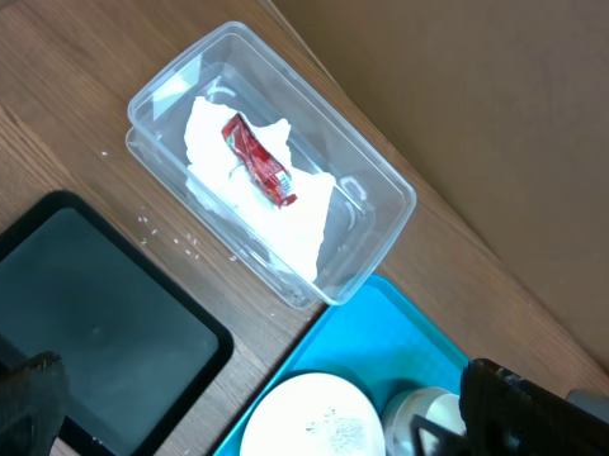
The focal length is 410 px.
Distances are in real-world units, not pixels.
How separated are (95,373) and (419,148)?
20.92 inches

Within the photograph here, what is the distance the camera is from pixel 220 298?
50.7 cm

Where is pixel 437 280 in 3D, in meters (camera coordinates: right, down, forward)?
(0.198, 0.080, 0.643)

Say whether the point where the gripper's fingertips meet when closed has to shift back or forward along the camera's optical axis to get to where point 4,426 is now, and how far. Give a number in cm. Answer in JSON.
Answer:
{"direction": "back", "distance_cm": 2.6}

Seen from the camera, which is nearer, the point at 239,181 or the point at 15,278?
the point at 15,278

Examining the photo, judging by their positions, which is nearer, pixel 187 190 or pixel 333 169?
pixel 187 190

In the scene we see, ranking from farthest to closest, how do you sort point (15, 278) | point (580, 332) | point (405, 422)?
point (580, 332), point (405, 422), point (15, 278)

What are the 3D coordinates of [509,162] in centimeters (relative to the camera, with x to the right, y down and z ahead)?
(26.2, -8.4, 55.3)

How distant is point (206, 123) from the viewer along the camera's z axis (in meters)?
0.533

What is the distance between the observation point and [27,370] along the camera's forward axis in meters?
0.076

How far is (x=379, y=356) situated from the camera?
575mm

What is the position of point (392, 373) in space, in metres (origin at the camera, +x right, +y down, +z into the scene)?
(0.120, 0.200, 0.578)

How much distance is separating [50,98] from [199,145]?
7.41 inches

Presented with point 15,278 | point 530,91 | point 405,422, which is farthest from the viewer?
point 405,422

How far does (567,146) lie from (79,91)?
58.0cm

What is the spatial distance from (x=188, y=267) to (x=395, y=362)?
31.3 centimetres

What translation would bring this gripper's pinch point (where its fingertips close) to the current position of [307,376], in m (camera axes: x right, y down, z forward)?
(0.013, 0.152, 0.420)

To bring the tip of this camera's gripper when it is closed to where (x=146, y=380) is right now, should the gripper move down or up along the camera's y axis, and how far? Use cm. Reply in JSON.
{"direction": "down", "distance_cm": 14.0}

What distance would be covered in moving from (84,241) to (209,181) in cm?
16.6

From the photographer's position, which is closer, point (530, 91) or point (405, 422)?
point (530, 91)

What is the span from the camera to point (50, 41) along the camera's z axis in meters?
0.487

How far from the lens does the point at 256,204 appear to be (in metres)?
0.533

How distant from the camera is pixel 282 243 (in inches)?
21.10

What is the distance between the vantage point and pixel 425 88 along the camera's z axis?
1.821 feet

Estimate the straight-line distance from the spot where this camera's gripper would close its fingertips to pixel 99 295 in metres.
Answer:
0.421

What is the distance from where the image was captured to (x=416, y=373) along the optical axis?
0.593 metres

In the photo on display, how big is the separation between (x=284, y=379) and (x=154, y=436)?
0.165 meters
